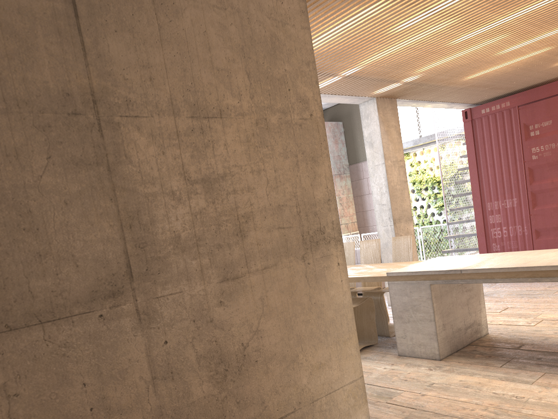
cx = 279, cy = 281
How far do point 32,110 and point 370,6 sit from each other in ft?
9.91

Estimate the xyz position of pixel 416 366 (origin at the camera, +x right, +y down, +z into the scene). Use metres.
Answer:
(1.36, 0.84, 4.72)

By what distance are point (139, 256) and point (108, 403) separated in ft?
2.52

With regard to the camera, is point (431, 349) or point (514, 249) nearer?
point (431, 349)

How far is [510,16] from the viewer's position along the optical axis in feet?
15.8

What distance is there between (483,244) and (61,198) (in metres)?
8.86

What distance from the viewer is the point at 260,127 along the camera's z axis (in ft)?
10.0

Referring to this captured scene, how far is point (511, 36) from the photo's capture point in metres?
5.44

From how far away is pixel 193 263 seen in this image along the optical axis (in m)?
2.72

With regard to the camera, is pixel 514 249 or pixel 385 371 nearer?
pixel 385 371

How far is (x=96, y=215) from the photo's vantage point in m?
2.38

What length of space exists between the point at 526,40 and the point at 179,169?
5.11 m

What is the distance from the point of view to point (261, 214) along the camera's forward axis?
3044 millimetres

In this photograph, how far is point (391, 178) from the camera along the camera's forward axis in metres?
7.46

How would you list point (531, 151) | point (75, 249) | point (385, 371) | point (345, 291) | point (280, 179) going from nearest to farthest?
point (75, 249), point (280, 179), point (345, 291), point (385, 371), point (531, 151)

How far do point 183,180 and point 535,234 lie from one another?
314 inches

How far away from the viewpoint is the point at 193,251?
2.72 m

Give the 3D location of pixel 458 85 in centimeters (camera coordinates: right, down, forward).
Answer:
(277, -303, 738)

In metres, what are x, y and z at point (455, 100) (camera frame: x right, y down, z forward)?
(3.13, -3.21, 8.47)

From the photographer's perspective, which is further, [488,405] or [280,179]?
[488,405]

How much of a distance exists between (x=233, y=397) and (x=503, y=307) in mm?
4897

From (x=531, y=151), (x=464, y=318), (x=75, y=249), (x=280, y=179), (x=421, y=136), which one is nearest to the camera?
(x=75, y=249)

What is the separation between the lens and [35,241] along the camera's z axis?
2.20 meters
